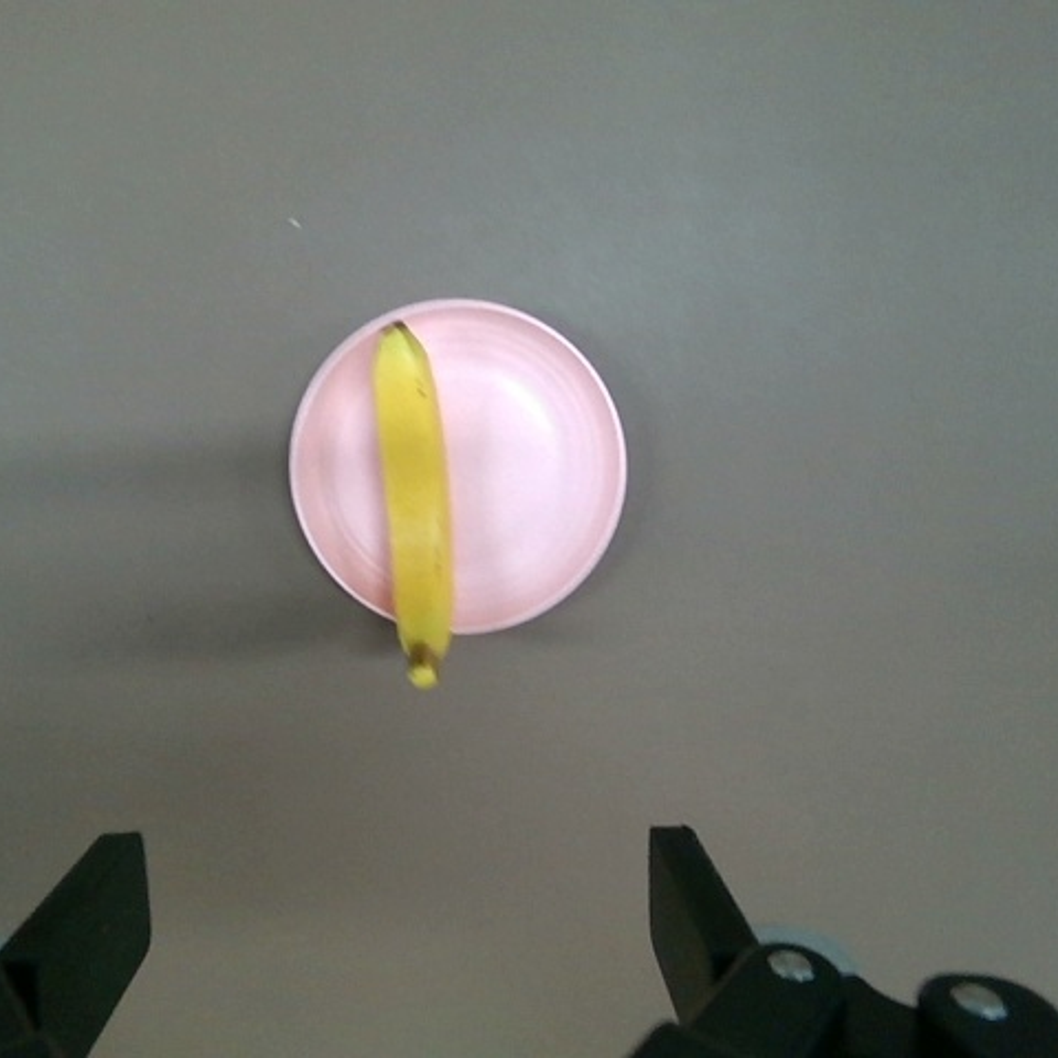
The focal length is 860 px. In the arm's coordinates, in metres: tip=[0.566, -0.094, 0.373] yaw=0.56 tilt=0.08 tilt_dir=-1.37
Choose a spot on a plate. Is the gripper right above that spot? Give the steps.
Plate: at (525, 463)
Going straight down, the gripper lands at: (446, 528)
Gap right in the picture ≈ 0.047 m
Gap up in the picture ≈ 0.033 m
Picture right, in the arm's axes = (cos(yaw), sin(yaw)) = (cos(0.56), sin(0.56)) = (0.847, 0.531)
Picture up, in the arm's axes = (-sin(yaw), cos(yaw)) = (-0.531, 0.847)
Move = gap right × picture right + gap up × picture up = 0.047 × (0.847, 0.531) + 0.033 × (-0.531, 0.847) = (0.022, 0.053) m
New position = tip + move = (0.566, -0.094) + (0.022, 0.053) = (0.588, -0.041) m
Length of the move = √(0.022² + 0.053²) = 0.057 m
Lined up (within 0.02 m)? 0.057 ≥ 0.02, so no
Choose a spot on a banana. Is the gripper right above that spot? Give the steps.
Banana: at (415, 512)
Going straight down, the gripper lands at: (446, 528)
Gap right in the picture ≈ -0.017 m
Gap up in the picture ≈ 0.011 m
Picture right, in the arm's axes = (cos(yaw), sin(yaw)) = (cos(0.56), sin(0.56)) = (0.847, 0.531)
Picture up, in the arm's axes = (-sin(yaw), cos(yaw)) = (-0.531, 0.847)
Move = gap right × picture right + gap up × picture up = -0.017 × (0.847, 0.531) + 0.011 × (-0.531, 0.847) = (-0.020, 0.000) m
New position = tip + move = (0.566, -0.094) + (-0.020, 0.000) = (0.546, -0.094) m
Length of the move = √((-0.020)² + 0.000²) = 0.02000 m
Lined up (within 0.02 m)? 0.02000 ≥ 0.02, so no
